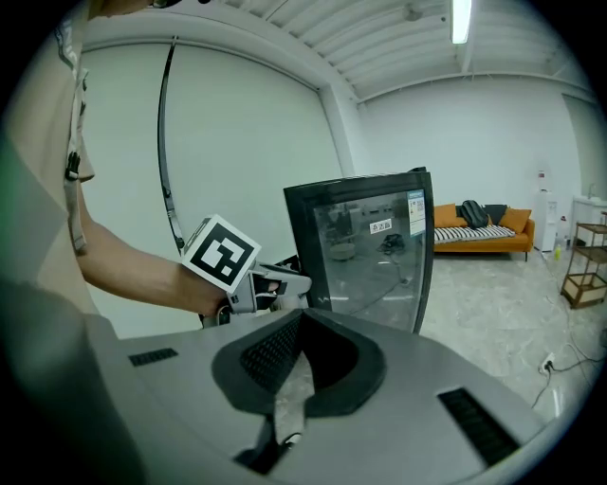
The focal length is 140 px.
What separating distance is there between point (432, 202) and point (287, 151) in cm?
114.7

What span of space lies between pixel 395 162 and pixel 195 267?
282.2 centimetres

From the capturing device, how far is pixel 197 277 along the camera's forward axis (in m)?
0.137

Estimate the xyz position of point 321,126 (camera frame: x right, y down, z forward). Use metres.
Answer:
(0.218, -1.337, 1.431)

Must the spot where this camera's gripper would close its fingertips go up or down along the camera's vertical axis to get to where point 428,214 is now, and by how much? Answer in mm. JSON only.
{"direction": "up", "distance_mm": 120}

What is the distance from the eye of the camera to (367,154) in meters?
1.974

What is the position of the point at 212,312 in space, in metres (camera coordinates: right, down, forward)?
(-0.119, 0.096, 0.158)

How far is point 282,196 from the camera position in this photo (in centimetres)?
109.5

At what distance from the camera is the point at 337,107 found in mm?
1389

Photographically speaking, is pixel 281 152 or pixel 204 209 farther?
pixel 281 152

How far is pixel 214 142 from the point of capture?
2.348 ft

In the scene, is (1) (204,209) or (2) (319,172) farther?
(2) (319,172)

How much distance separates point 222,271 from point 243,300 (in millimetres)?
44

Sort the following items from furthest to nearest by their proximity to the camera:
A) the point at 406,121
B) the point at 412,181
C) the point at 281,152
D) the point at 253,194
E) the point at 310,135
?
the point at 406,121, the point at 310,135, the point at 281,152, the point at 253,194, the point at 412,181

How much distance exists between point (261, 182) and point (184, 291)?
97.3 cm

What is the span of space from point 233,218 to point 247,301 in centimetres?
82.1

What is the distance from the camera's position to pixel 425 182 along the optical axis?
286 mm

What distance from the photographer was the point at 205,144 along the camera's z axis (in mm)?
677

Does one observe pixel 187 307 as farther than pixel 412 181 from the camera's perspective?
No

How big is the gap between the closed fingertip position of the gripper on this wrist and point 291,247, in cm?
107.7

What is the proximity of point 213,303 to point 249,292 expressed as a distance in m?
0.053

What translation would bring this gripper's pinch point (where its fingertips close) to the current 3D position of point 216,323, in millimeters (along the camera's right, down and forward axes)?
(-111, 62, 54)

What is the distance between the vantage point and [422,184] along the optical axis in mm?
286

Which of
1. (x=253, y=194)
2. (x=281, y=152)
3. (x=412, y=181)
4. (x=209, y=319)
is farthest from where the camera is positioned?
(x=281, y=152)

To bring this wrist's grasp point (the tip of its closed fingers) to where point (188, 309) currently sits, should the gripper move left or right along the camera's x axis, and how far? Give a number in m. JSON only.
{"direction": "left", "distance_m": 0.139}

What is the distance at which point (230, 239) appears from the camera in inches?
5.73

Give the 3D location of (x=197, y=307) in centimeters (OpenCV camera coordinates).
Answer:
(-13.4, 8.7, 14.7)
